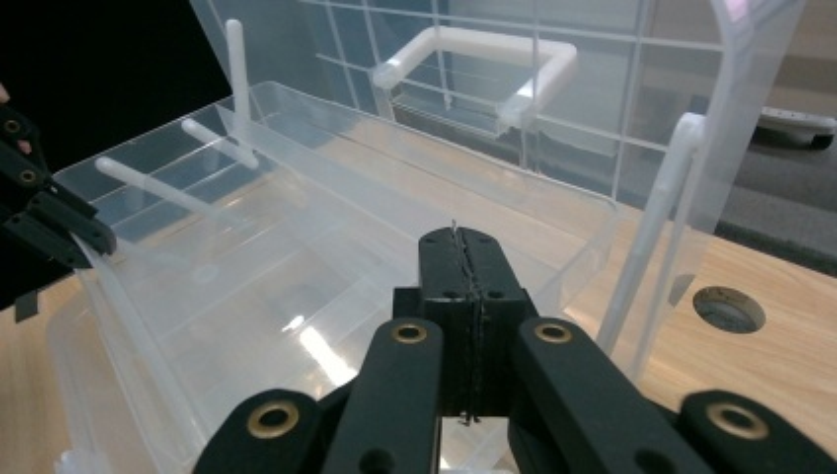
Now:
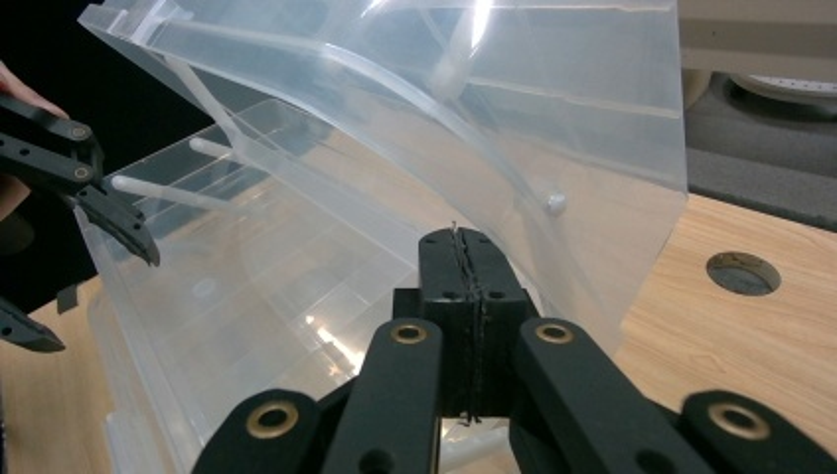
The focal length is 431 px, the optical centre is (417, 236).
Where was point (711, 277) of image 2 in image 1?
[698, 312]
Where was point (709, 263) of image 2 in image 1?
[696, 297]
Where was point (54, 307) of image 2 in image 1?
[11, 313]
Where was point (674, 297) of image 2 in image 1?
[661, 331]
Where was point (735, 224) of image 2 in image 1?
[721, 257]
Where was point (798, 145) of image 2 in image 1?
[771, 170]
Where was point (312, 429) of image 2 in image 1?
on the gripper
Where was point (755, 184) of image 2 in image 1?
[730, 206]
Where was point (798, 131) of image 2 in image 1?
[771, 156]
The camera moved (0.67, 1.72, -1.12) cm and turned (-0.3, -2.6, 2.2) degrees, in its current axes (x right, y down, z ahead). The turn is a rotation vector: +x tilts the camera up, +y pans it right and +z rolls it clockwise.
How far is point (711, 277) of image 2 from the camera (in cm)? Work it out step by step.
In image 1: (698, 312)
Lens distortion: small
Corrected for the turn = (698, 312) rotated by (0.3, 2.6, -2.2) degrees = (729, 300)
Parallax in y = 300 − 277 = 23 px
Pixels from centre = 300 − 236 = 64 px
Depth = (focal length × move down − pixels from centre × move ahead) ÷ parallax = (431 × 1.72 − 64 × (-1.12)) ÷ 23 = (741.32 − (-71.68)) ÷ 23 = 813 ÷ 23 = 35.3 cm
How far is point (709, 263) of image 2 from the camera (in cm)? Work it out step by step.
In image 1: (696, 297)
Lens distortion: small
Corrected for the turn = (696, 297) rotated by (0.3, 2.6, -2.2) degrees = (727, 285)
Parallax in y = 285 − 263 = 22 px
Pixels from centre = 285 − 236 = 49 px
Depth = (focal length × move down − pixels from centre × move ahead) ÷ parallax = (431 × 1.72 − 49 × (-1.12)) ÷ 22 = (741.32 − (-54.88)) ÷ 22 = 796.2 ÷ 22 = 36.2 cm
